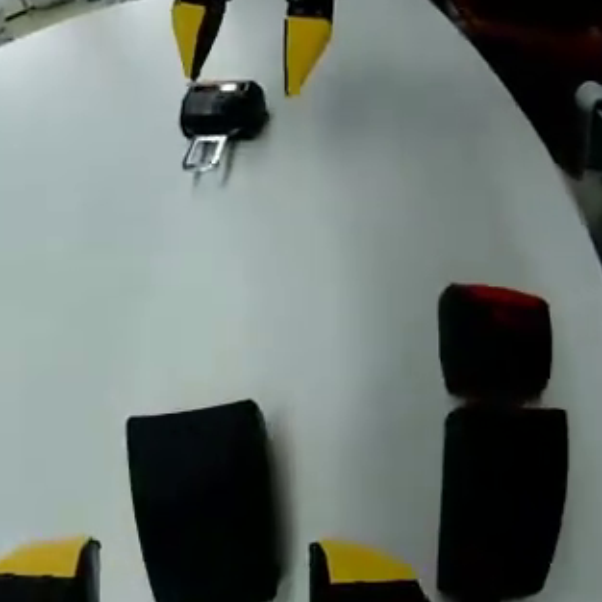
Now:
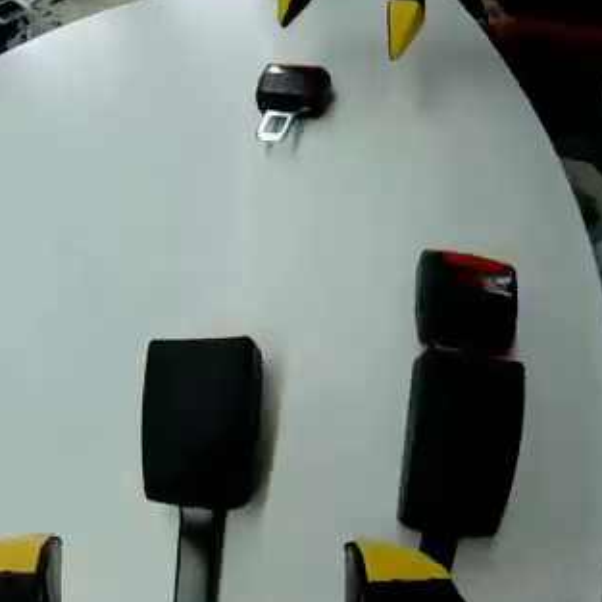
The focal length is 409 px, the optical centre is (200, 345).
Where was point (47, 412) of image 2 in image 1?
[10, 495]
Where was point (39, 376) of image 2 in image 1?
out of view
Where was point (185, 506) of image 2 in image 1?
out of view
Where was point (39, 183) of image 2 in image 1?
out of view
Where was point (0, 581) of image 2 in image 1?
on the gripper
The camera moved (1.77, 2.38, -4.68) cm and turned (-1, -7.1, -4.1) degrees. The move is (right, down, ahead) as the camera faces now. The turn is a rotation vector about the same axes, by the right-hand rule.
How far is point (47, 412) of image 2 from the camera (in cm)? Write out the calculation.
Same point in image 1: (10, 495)
Lens distortion: too large to triangulate
Depth ≈ 23.6 cm
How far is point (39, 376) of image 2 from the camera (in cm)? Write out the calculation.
Same point in image 1: out of view, so can't triangulate
Depth ≈ 24.8 cm
